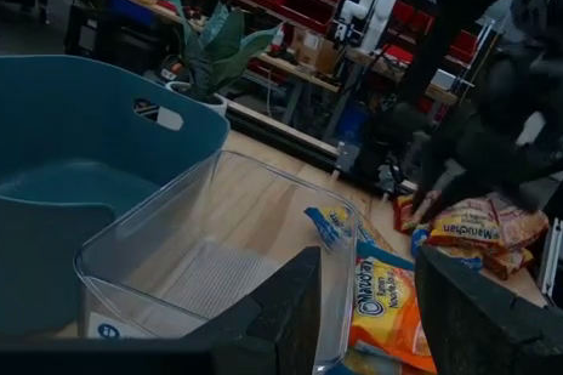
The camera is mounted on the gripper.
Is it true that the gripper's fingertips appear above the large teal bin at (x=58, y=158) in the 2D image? no
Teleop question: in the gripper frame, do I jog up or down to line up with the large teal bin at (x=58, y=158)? down
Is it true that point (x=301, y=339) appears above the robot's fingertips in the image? no
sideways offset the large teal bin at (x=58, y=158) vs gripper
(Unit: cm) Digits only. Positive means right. -31.3
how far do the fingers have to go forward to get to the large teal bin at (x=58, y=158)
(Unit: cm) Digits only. 31.3
